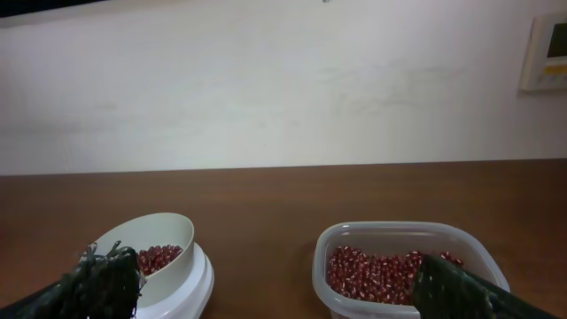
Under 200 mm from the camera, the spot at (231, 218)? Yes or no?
no
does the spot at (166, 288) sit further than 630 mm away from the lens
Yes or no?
no
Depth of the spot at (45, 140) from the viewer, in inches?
around 29.8 in
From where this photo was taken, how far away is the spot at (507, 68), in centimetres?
around 51.4 cm
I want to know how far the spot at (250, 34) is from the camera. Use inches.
around 22.3 in
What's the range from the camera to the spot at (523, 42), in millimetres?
around 495 mm
